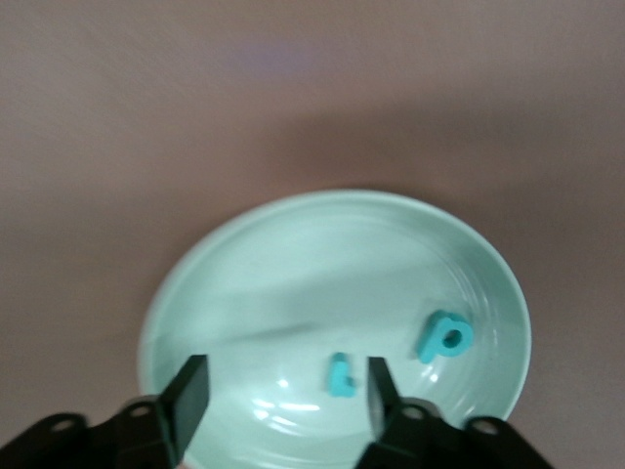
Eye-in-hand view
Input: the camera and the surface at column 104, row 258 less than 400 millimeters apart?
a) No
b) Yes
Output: b) Yes
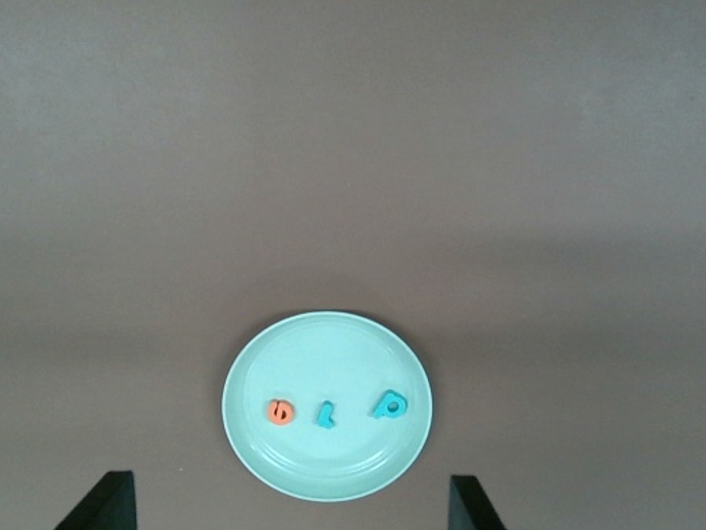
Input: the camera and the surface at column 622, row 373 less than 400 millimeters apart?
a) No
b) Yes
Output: a) No
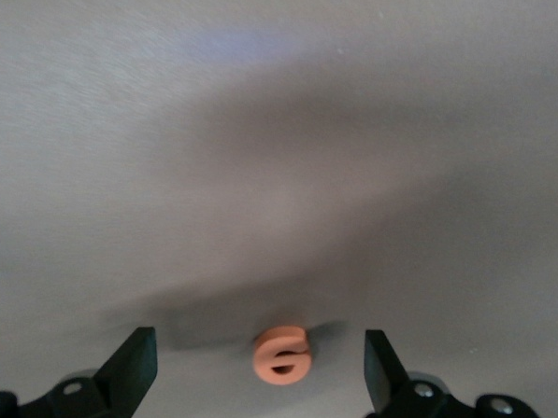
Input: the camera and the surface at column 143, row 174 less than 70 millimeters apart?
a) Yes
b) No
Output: b) No
